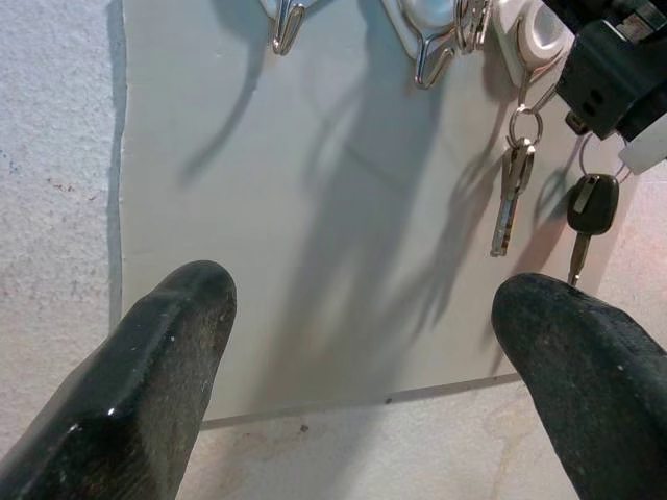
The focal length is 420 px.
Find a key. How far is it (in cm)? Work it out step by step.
Pixel: (517, 158)
Opposite edges: (502, 255), (521, 138)
Size in the image = √((521 - 502)² + (255 - 138)²) = 119 px
Physical size ≈ 6.1 cm
Distance from the camera = focal length × physical size / size in the image = 420 × 6.1 / 119 = 21.5 cm
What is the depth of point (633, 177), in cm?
28.0
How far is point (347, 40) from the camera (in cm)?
17.3
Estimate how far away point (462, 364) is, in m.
0.274
